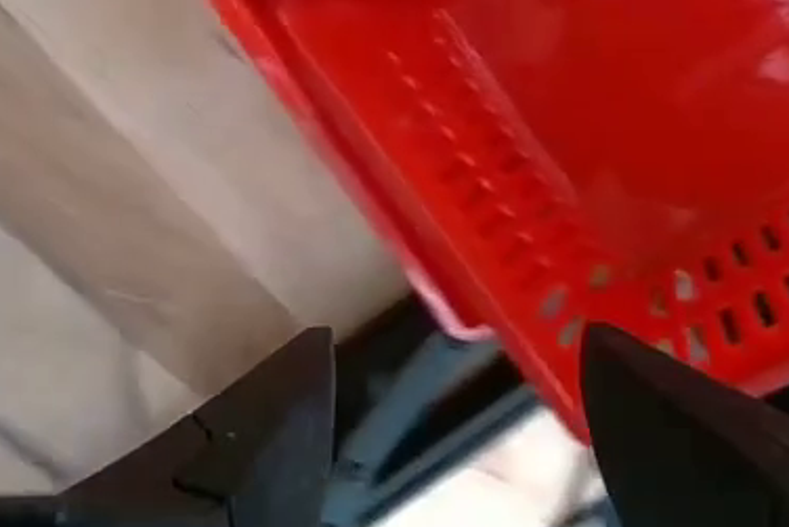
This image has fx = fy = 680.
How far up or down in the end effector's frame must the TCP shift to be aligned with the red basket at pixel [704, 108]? Up 0.024 m.
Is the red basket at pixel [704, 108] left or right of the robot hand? Right.
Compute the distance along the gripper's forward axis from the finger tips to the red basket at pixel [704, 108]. 0.087 m.
